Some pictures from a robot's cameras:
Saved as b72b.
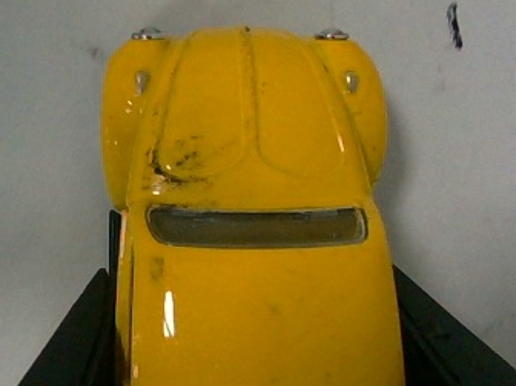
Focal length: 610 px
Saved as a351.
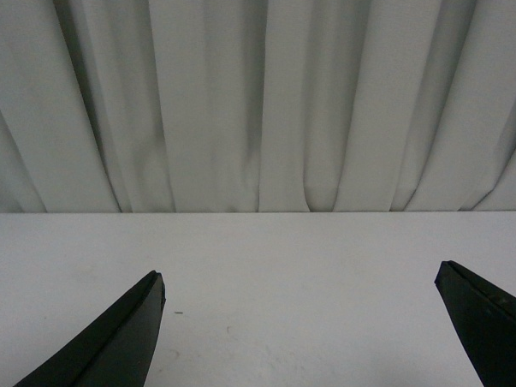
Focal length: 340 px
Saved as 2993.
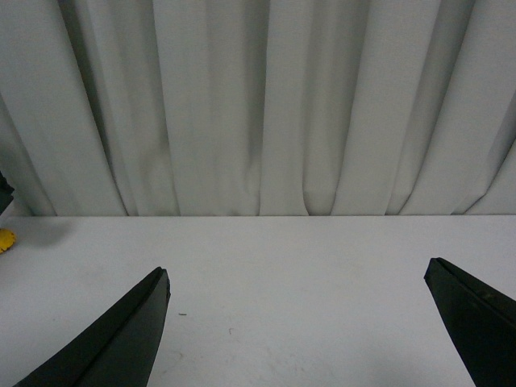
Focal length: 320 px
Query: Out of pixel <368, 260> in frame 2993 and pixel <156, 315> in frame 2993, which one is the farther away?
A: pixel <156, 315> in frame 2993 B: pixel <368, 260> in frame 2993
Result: B
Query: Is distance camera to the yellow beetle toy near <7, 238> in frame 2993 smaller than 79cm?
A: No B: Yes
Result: B
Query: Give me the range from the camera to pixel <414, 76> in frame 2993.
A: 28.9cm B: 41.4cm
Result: B
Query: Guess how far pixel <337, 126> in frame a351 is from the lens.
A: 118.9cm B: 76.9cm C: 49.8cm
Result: C
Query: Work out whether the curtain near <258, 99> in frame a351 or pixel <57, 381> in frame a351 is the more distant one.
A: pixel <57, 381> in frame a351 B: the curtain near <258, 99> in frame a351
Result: B
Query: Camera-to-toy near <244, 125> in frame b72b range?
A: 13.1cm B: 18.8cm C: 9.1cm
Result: C
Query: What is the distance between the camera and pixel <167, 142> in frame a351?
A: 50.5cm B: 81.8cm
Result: A
